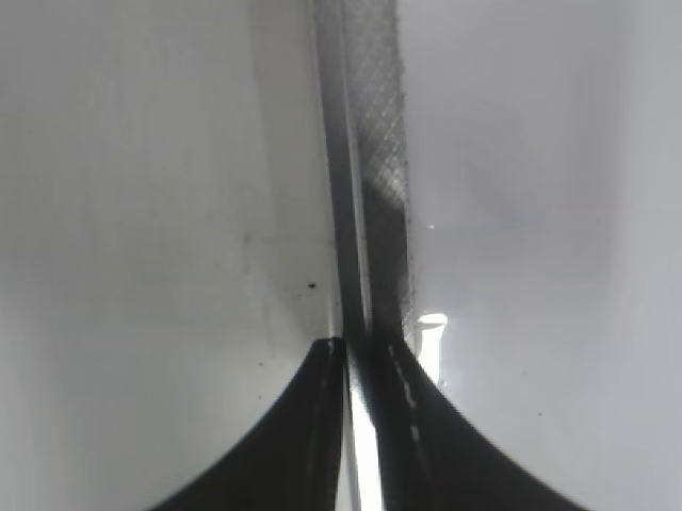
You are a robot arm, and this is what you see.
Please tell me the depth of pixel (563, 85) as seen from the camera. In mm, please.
I'd say 105 mm.
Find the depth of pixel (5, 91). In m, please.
Around 0.108 m.
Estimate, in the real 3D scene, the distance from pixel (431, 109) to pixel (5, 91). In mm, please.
~86 mm
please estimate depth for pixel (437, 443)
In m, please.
Estimated at 0.076 m.
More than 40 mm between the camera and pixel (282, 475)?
Yes
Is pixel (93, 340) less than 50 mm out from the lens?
No
